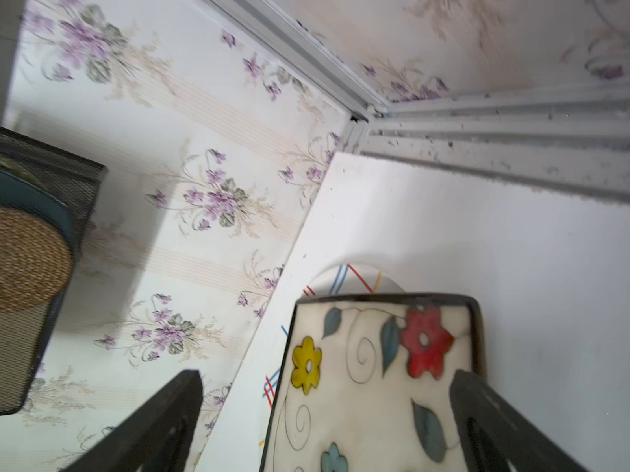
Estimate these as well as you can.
lateral gap from the fingertips to the square floral plate seen at (x=375, y=368) (inches; use signs: + is right): +1.5
the square floral plate seen at (x=375, y=368) approach depth from the gripper tips (inches): 2.7
